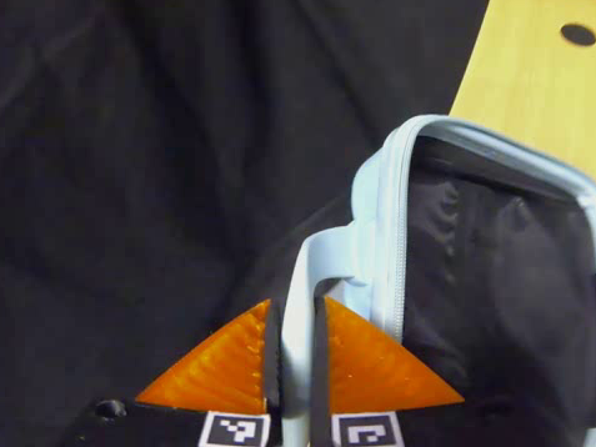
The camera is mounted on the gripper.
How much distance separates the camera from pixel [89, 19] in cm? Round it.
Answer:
36 centimetres
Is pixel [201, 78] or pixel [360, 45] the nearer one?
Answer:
pixel [201, 78]
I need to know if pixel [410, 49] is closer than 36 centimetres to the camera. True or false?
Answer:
false
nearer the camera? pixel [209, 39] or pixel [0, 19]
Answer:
pixel [0, 19]
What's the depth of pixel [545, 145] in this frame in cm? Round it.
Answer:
32 centimetres
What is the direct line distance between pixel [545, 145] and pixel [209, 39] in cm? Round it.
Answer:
50 centimetres
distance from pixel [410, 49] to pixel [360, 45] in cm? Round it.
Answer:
10 centimetres
